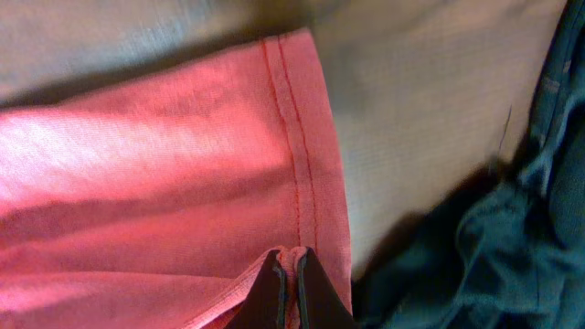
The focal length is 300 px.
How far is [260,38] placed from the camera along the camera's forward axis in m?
0.13

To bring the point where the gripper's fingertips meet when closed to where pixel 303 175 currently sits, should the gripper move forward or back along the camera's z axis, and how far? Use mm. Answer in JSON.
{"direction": "forward", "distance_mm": 51}

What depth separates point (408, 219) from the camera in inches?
7.40

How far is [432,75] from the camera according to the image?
143 millimetres

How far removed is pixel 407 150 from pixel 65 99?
167 millimetres

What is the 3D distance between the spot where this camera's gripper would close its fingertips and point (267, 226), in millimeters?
58

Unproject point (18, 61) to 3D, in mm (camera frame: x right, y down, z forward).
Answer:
(-110, -41, 120)

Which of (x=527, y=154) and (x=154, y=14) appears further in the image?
(x=527, y=154)

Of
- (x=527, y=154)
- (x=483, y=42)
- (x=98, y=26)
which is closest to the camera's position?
(x=98, y=26)

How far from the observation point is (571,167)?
0.16 metres

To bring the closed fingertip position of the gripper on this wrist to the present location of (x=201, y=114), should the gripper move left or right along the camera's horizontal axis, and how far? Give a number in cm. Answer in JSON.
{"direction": "left", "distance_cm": 4.0}

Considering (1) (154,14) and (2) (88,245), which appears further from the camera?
(2) (88,245)

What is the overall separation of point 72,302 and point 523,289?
269 mm

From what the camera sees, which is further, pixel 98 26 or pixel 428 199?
pixel 428 199

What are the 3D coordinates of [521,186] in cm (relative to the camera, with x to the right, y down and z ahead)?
(13.5, 1.4, 17.1)

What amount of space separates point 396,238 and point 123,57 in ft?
0.60

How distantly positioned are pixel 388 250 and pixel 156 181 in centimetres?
15.1

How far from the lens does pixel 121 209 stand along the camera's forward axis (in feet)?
0.49

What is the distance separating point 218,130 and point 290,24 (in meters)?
0.06

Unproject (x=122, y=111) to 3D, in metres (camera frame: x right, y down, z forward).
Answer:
(-0.072, -0.022, 0.127)

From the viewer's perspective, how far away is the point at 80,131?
4.98 inches

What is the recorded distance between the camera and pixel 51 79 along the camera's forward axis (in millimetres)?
124

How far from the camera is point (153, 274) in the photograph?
0.519ft

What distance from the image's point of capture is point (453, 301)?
16.6 cm

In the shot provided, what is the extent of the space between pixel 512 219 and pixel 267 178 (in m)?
0.15

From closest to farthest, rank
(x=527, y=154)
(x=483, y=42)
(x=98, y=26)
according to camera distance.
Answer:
1. (x=98, y=26)
2. (x=483, y=42)
3. (x=527, y=154)

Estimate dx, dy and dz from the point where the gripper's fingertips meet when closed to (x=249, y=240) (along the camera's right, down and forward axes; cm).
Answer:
(-2.1, 0.5, 5.9)
